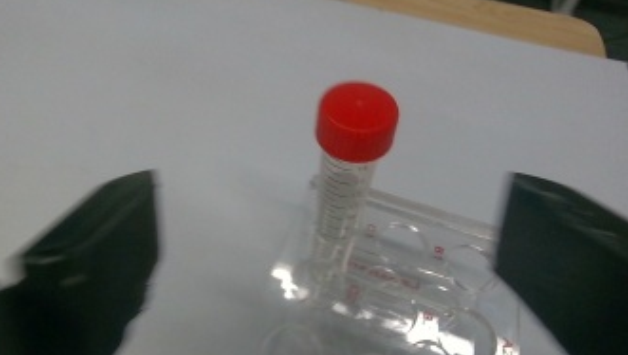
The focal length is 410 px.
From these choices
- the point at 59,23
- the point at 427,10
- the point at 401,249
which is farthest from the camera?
the point at 427,10

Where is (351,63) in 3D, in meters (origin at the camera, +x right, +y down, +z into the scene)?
(0.029, -0.087, 0.316)

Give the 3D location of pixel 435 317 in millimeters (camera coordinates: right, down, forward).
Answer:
(57, 66, 200)

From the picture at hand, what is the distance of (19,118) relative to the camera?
0.258 meters

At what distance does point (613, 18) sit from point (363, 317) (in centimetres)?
185.9

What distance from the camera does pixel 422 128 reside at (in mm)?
281

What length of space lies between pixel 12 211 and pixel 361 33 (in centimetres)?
27.8

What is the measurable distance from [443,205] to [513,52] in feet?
0.575

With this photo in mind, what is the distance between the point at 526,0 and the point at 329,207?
178.1 cm

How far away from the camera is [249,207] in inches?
9.16

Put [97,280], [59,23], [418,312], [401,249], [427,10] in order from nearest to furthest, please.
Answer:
[97,280] < [418,312] < [401,249] < [59,23] < [427,10]

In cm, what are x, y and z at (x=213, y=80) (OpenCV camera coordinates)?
(-7.3, -7.0, 29.4)

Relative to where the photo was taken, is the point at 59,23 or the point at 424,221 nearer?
the point at 424,221

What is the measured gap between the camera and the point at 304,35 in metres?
0.334

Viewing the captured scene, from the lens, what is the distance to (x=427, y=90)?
305 millimetres

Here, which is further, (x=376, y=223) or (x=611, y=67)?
(x=611, y=67)

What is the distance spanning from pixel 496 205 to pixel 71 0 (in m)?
0.372

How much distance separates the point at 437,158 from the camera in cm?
26.6

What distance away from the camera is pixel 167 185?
23.7 cm

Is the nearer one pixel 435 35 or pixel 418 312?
pixel 418 312

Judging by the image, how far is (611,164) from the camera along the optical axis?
0.275 m

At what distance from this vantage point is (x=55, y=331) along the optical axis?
0.059 metres

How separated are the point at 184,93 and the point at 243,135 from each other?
0.058 metres
